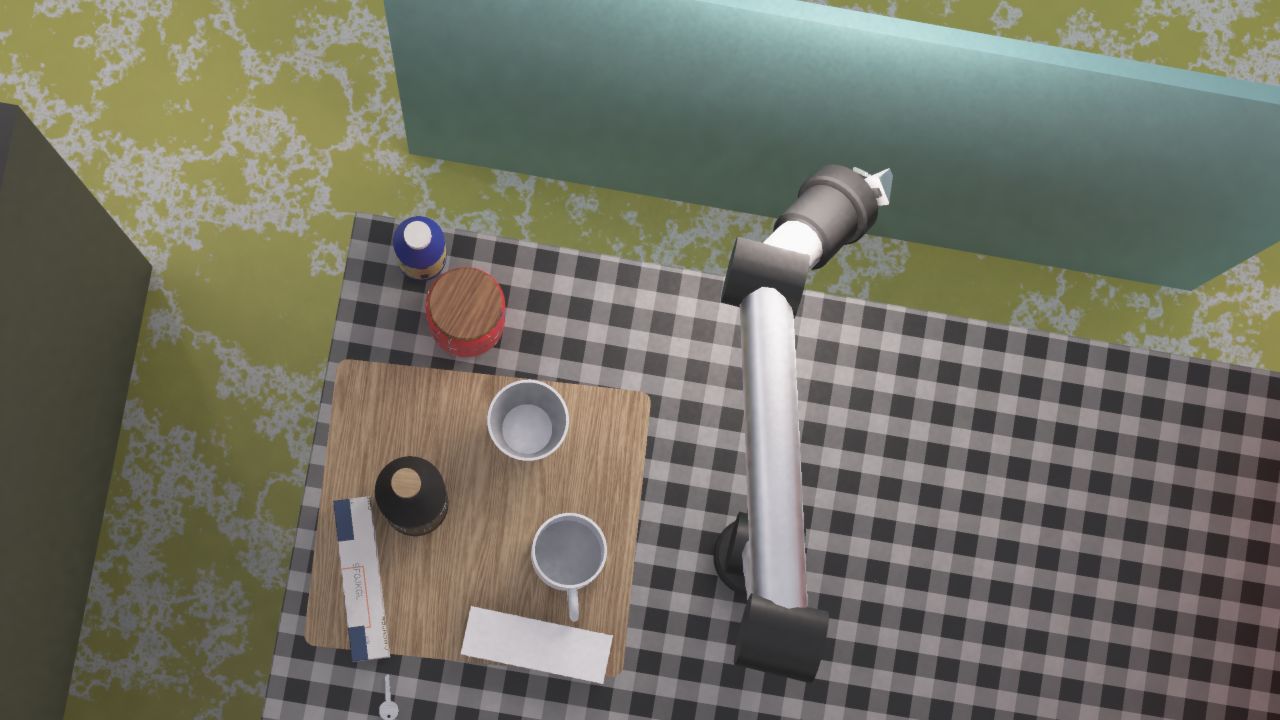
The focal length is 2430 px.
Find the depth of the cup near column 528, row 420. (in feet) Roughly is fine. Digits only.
9
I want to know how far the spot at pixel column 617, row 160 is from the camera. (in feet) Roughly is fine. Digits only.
11
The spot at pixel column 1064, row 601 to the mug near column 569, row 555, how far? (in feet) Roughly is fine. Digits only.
2
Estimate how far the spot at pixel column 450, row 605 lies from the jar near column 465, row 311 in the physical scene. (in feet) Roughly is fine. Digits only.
1
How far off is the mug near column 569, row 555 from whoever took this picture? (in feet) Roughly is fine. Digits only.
9
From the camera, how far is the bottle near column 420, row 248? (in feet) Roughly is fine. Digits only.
9
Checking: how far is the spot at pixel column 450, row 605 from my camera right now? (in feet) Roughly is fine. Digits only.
9
